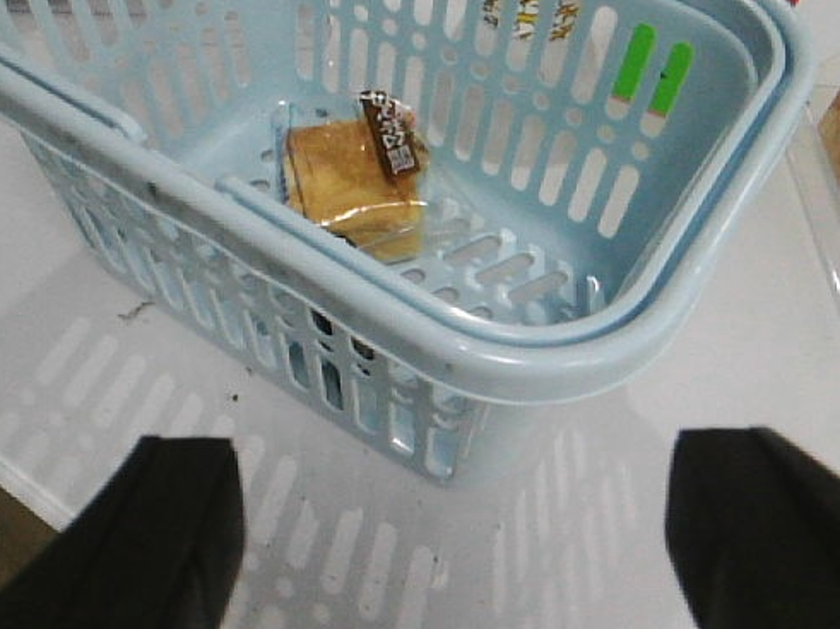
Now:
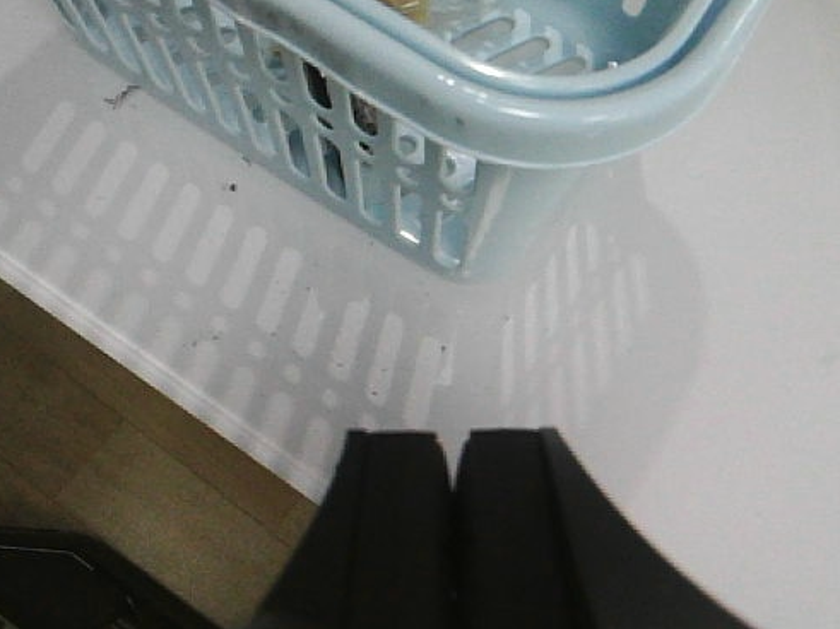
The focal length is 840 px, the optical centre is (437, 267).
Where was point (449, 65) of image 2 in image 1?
[439, 317]
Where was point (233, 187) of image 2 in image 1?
[235, 397]
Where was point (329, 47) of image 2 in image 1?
[334, 300]
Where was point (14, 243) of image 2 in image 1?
[22, 456]
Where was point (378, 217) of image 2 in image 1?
[373, 428]
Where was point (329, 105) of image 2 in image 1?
[330, 332]
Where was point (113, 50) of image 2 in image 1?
[132, 272]
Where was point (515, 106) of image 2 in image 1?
[498, 355]
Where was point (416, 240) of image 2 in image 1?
[409, 448]
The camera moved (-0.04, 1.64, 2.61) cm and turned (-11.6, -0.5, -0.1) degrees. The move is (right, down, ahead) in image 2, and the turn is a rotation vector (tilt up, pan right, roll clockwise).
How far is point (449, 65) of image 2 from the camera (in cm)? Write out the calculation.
Match in image 1: (439, 317)
Lens distortion: small
With the camera's turn undone = (439, 317) rotated by (11.6, 0.5, 0.1) degrees = (446, 146)
Shift in y = 146 - 65 = 81 px
Pixels from centre = 146 - 267 = -121 px
Depth = (focal length * move down - pixels from centre * move ahead) / shift = (840 * 1.64 - (-121) * 2.61) / 81 = (1377.6 - (-315.81)) / 81 = 1693.41 / 81 = 20.9 cm
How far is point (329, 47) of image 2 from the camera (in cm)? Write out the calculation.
Match in image 1: (334, 300)
Lens distortion: small
With the camera's turn undone = (334, 300) rotated by (11.6, 0.5, 0.1) degrees = (340, 129)
Shift in y = 129 - 47 = 82 px
Pixels from centre = 129 - 267 = -138 px
Depth = (focal length * move down - pixels from centre * move ahead) / shift = (840 * 1.64 - (-138) * 2.61) / 82 = (1377.6 - (-360.18)) / 82 = 1737.78 / 82 = 21.2 cm
